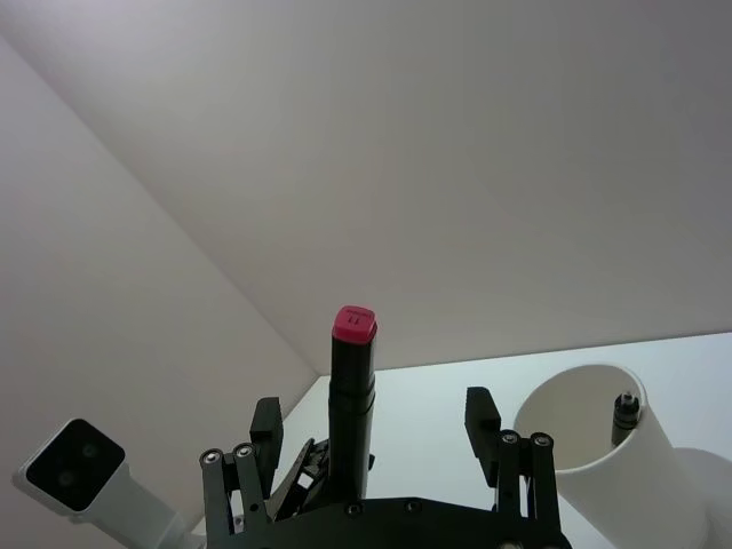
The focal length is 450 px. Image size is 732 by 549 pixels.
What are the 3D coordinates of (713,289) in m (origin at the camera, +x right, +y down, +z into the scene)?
(0.301, 0.013, 0.383)

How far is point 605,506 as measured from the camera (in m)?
0.27

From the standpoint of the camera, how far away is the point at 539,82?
349 millimetres

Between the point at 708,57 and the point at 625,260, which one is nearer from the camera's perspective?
the point at 708,57

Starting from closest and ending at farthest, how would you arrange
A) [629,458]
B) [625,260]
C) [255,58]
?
[629,458], [625,260], [255,58]

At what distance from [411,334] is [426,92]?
0.39 m

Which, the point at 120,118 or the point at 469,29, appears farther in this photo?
the point at 120,118

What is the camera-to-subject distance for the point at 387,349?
0.79 metres

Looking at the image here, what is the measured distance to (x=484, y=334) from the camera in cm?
60.3

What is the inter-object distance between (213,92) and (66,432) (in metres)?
0.44

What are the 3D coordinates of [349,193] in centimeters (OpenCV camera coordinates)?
(-1.6, -10.1, 56.0)

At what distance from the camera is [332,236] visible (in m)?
0.64

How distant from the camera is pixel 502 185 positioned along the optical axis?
432 mm

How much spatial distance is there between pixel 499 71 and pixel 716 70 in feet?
0.47

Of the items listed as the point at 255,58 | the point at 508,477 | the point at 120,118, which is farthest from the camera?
the point at 120,118

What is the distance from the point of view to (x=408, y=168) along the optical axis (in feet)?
1.58

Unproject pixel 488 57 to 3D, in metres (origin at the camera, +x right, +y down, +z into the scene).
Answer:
(0.101, -0.174, 0.357)

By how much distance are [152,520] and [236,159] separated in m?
0.47

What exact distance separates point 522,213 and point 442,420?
0.951 feet

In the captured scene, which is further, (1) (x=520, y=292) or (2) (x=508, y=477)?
(1) (x=520, y=292)

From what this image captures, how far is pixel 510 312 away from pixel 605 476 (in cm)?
29.9

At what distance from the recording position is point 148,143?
75.9 cm

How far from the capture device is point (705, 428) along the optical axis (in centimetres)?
35.1
